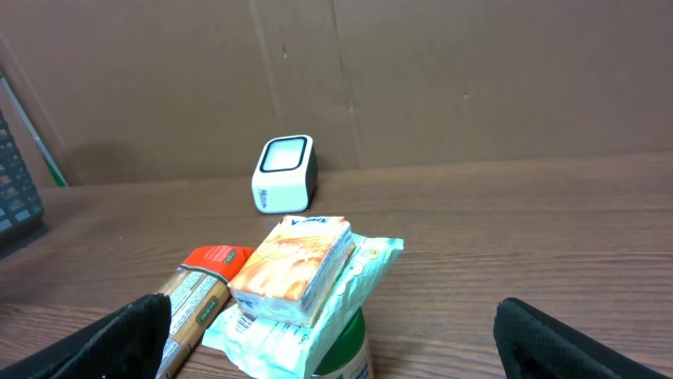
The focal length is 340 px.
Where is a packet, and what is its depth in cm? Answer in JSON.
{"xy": [284, 280], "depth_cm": 19.4}
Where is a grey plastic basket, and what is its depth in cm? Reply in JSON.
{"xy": [22, 211], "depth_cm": 59.2}
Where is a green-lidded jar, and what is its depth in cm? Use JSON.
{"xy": [347, 361], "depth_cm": 21.5}
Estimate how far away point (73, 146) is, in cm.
85.0
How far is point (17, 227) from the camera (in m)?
0.59
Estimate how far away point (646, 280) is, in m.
0.30
